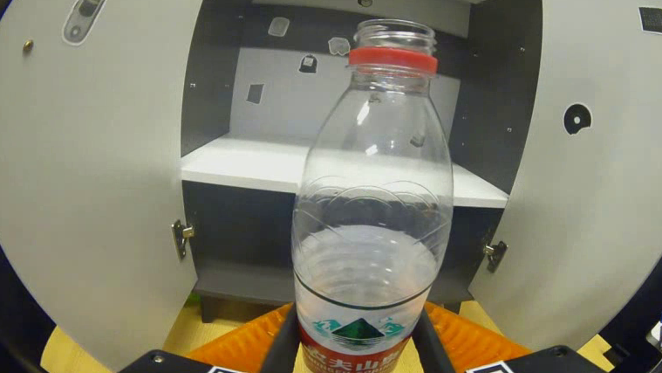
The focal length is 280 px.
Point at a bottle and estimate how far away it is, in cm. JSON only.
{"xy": [371, 222], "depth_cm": 8.6}
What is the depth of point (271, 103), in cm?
55.1
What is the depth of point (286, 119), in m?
0.567
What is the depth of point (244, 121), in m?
0.554
